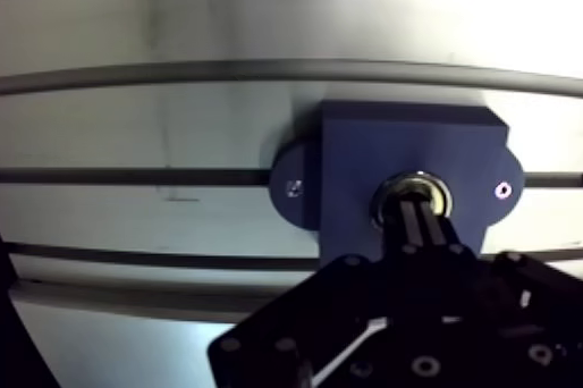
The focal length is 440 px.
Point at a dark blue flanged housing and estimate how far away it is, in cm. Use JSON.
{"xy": [361, 149], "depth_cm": 16.5}
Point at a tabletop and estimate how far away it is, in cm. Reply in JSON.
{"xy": [140, 109], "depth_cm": 17.8}
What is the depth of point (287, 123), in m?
0.185
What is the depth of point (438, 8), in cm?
16.4
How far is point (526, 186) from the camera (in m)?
0.207
